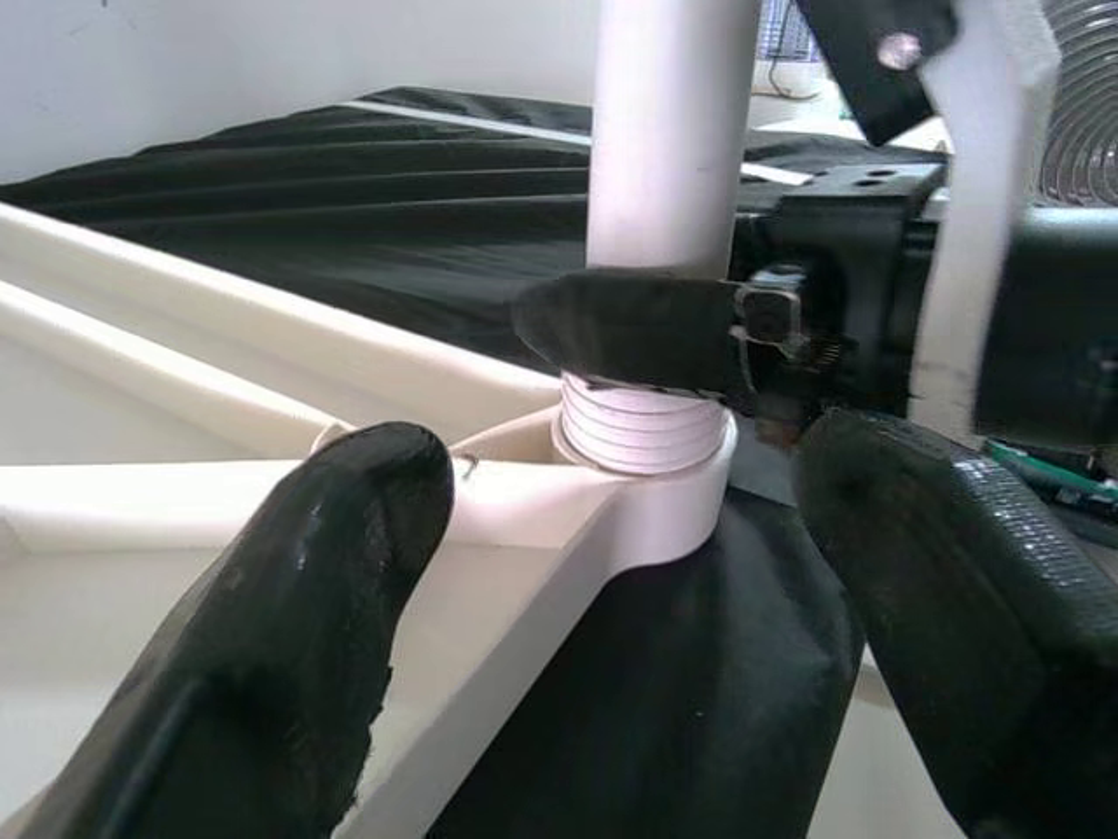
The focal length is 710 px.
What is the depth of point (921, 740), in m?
0.074
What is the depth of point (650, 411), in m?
0.186
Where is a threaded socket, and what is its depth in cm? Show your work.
Pixel: (645, 436)
Endpoints: (561, 417), (719, 446)
Apparent size = √((719 − 561)² + (446 − 417)²) = 161 px
True size ≈ 4.8 cm
Distance from the camera = focal length × true size ÷ apparent size = 710 × 4.8 ÷ 161 = 21.2 cm
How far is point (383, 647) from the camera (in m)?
0.078
